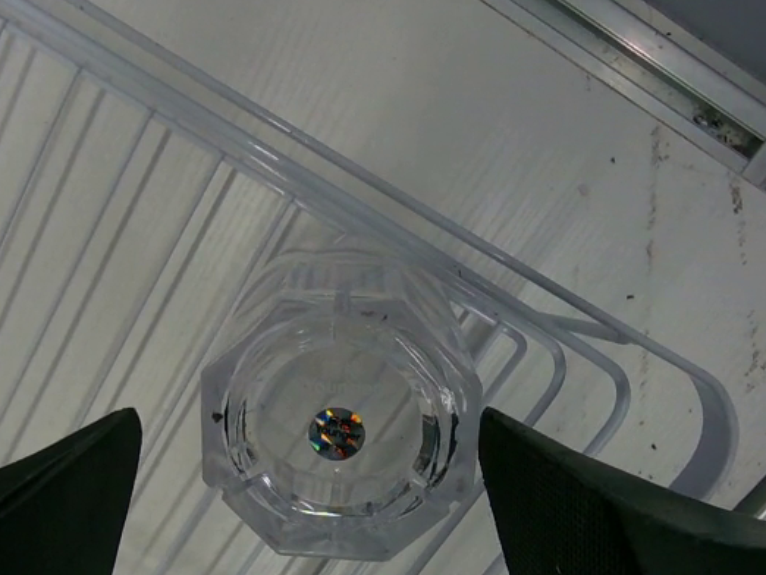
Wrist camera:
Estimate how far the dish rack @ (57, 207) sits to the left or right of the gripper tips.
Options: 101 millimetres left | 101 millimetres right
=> 101 millimetres left
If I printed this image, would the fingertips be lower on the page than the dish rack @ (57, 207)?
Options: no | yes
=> yes
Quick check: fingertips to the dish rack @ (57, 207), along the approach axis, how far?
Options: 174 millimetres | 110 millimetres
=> 110 millimetres
